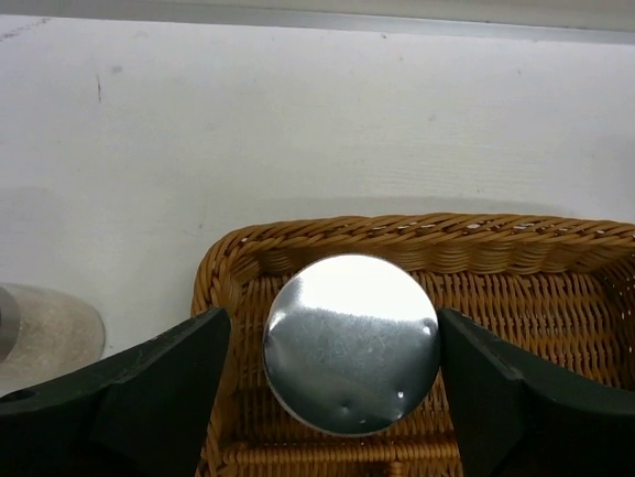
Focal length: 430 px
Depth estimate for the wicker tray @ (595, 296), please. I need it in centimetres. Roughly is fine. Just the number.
30
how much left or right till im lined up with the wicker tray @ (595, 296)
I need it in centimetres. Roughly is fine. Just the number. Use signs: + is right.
18
